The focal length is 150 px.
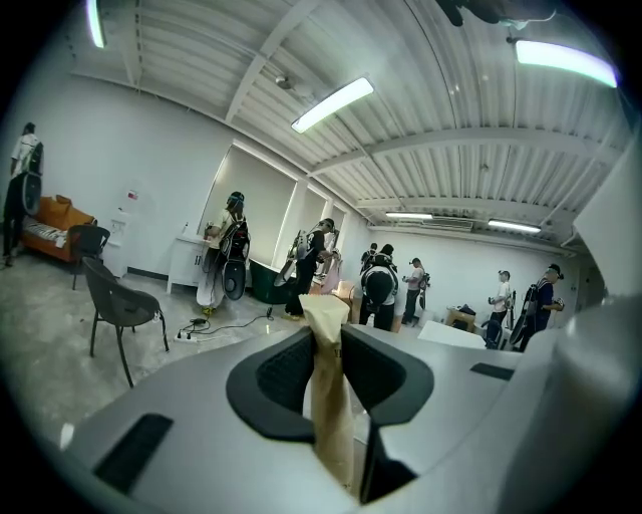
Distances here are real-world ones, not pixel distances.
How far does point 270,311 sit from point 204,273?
1.027 metres

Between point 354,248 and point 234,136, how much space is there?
4174 mm

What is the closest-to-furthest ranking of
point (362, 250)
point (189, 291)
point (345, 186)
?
point (189, 291), point (345, 186), point (362, 250)

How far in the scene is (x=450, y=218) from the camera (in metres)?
2.929

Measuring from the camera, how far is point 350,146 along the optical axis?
2.155 meters

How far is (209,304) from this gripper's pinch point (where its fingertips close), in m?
1.886

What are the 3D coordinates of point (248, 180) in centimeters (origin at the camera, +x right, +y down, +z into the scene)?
(-135.9, -134.5, 246.0)

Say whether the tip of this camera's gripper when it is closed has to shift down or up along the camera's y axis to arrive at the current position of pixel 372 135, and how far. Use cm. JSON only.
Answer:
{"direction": "up", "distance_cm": 175.5}

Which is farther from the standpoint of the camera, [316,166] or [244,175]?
[316,166]

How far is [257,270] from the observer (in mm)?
2351

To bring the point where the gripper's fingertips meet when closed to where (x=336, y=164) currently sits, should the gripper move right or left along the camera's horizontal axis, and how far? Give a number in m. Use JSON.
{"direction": "right", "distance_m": 0.248}

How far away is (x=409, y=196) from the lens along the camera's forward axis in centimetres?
305.1

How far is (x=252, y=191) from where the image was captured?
2556mm

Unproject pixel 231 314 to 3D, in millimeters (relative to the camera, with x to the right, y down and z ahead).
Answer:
(-1127, 761, 1634)

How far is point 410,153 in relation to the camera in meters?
1.857

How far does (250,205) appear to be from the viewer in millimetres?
2579

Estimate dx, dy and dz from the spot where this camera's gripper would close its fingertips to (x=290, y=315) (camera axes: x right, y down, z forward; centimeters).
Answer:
(-47.8, 86.6, 199.8)

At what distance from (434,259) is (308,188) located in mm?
3829

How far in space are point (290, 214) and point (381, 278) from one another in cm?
261.6

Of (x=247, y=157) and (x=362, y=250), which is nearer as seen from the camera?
(x=247, y=157)

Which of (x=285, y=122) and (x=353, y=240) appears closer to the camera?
(x=285, y=122)

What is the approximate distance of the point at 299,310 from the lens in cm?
215.5

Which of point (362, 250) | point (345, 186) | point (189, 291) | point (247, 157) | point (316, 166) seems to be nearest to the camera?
point (189, 291)

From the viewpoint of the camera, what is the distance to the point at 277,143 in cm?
235.9

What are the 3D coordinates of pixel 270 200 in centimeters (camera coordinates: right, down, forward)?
(-103.9, -106.4, 284.8)

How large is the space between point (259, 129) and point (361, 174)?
6.984ft

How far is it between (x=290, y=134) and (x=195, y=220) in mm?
2099
